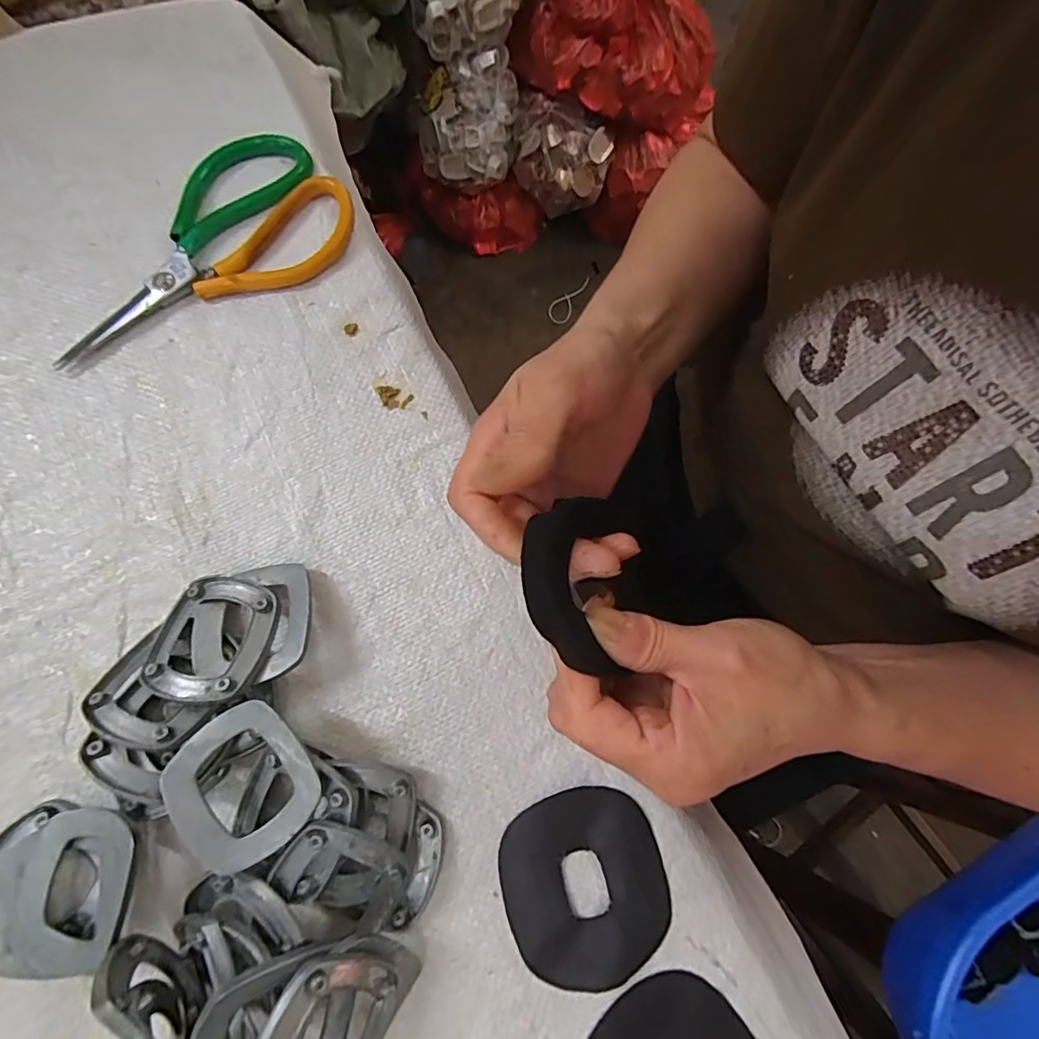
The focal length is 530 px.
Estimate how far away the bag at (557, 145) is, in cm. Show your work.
Endpoints: (553, 98), (553, 219)
Real size ≈ 23.7 cm
Size in the image = 219 - 98 = 121 px
Distance = focal length · real size / size in the image = 530 · 23.7 / 121 = 103.8 cm
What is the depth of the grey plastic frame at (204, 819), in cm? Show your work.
Endpoints: (179, 840), (302, 745)
Real size ≈ 6.8 cm
Size in the image = √((302 - 179)² + (840 - 745)²) = 155 px
Distance = focal length · real size / size in the image = 530 · 6.8 / 155 = 23.3 cm
